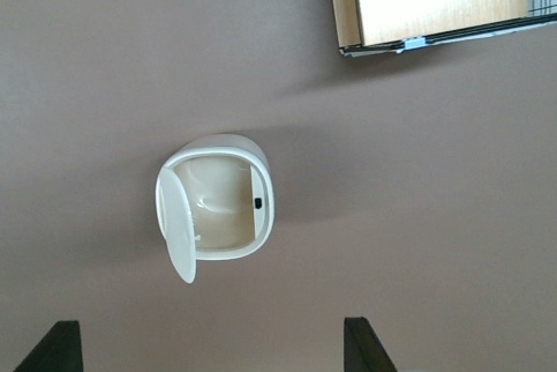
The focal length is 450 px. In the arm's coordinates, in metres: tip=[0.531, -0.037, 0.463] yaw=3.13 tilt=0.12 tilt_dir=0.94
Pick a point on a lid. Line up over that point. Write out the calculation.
Lid: at (177, 209)
Going straight down, the gripper lands at: (262, 124)
Gap right in the image ≈ -0.092 m
Gap up in the image ≈ -0.075 m
Image right, in the arm's axes = (cos(yaw), sin(yaw)) = (cos(3.13), sin(3.13)) = (-1.000, 0.012)
Image up, in the arm's axes = (-sin(yaw), cos(yaw)) = (-0.012, -1.000)
Move = gap right · image right + gap up · image up = -0.092 · (-1.000, 0.012) + (-0.075) · (-0.012, -1.000) = (0.093, 0.074) m
Goal = tip + move = (0.531, -0.037) + (0.093, 0.074) = (0.624, 0.037) m
Distance to move = √(0.093² + 0.074²) = 0.119 m
Lined up to begin with (within 0.02 m)? 0.119 ≥ 0.02, so no
